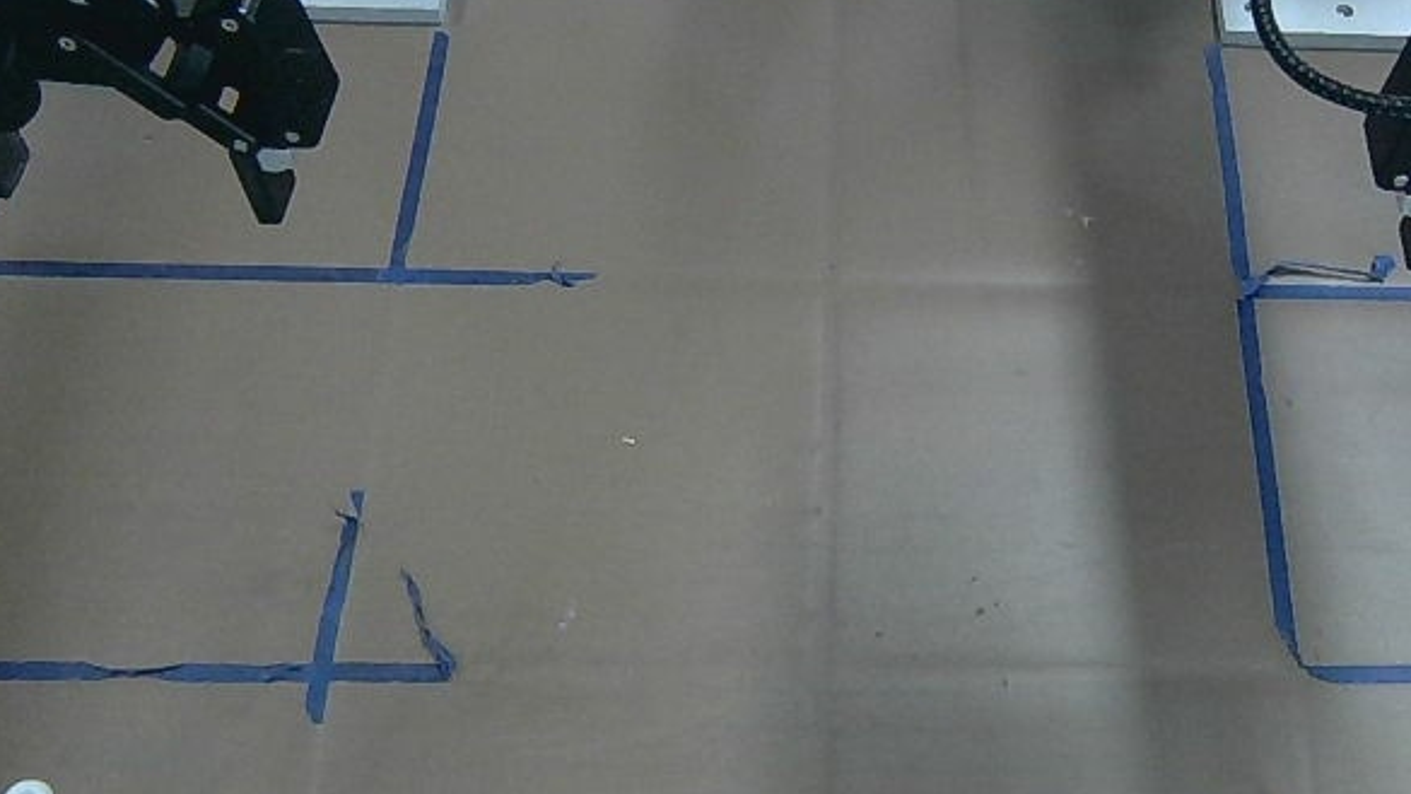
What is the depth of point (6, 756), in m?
0.81
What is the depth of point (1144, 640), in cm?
87.1
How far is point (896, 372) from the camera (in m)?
0.94
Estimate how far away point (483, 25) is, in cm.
105.1
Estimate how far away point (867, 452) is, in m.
0.92
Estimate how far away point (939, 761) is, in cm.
83.2
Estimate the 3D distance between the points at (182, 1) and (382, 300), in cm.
46.7
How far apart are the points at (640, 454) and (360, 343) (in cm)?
17.6
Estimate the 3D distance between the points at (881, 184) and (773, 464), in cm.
19.7
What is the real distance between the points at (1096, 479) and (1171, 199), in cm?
20.0
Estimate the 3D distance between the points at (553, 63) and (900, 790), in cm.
51.1
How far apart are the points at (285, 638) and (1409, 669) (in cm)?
57.4
